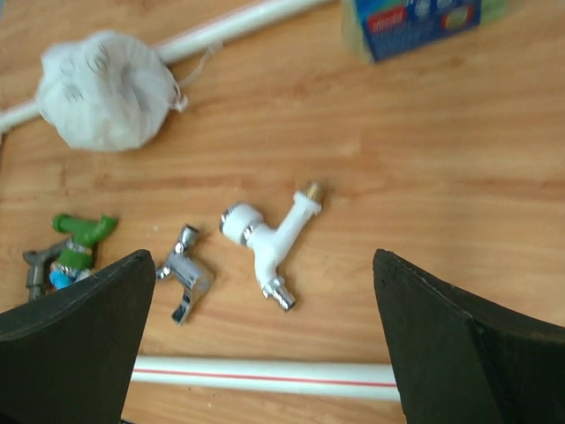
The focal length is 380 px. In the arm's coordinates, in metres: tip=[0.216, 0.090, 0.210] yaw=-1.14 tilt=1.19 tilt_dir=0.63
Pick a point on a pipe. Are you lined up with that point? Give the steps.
Pipe: at (321, 379)
Spot straight below the gripper: (365, 285)
Error right in the picture ≈ -0.034 m
Error up in the picture ≈ -0.074 m
Picture right, in the arm's axes = (cos(yaw), sin(yaw)) = (cos(-1.14), sin(-1.14)) = (0.418, -0.909)
Picture up, in the arm's axes = (-sin(yaw), cos(yaw)) = (0.909, 0.418)
Move = error right * picture right + error up * picture up = -0.034 * (0.418, -0.909) + (-0.074) * (0.909, 0.418) = (-0.081, 0.000) m
Goal = tip + move = (0.216, 0.090) + (-0.081, 0.000) = (0.135, 0.090) m
Length of the move = sqrt((-0.081)^2 + 0.000^2) = 0.081 m
Lined up (within 0.02 m)? 0.081 >= 0.02, so no
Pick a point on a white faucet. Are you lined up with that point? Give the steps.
White faucet: at (244, 227)
Spot straight below the gripper: (365, 285)
Error right in the picture ≈ -0.102 m
Error up in the picture ≈ 0.054 m
Picture right, in the arm's axes = (cos(yaw), sin(yaw)) = (cos(-1.14), sin(-1.14)) = (0.418, -0.909)
Picture up, in the arm's axes = (-sin(yaw), cos(yaw)) = (0.909, 0.418)
Move = error right * picture right + error up * picture up = -0.102 * (0.418, -0.909) + 0.054 * (0.909, 0.418) = (0.006, 0.115) m
Goal = tip + move = (0.216, 0.090) + (0.006, 0.115) = (0.222, 0.205) m
Length of the move = sqrt(0.006^2 + 0.115^2) = 0.115 m
Lined up (within 0.02 m)? 0.115 >= 0.02, so no
